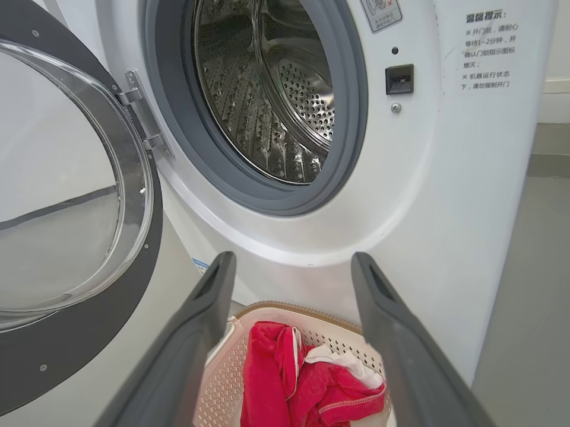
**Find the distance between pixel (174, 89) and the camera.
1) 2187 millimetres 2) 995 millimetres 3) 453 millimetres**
3) 453 millimetres

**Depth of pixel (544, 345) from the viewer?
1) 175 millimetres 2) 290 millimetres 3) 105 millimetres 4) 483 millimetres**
4) 483 millimetres

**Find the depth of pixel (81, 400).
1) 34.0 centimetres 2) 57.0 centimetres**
2) 57.0 centimetres

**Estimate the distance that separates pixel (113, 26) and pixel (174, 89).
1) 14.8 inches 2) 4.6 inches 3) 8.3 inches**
2) 4.6 inches

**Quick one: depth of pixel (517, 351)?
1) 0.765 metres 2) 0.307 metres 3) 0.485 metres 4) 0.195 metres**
3) 0.485 metres

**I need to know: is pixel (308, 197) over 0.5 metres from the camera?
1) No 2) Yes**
1) No

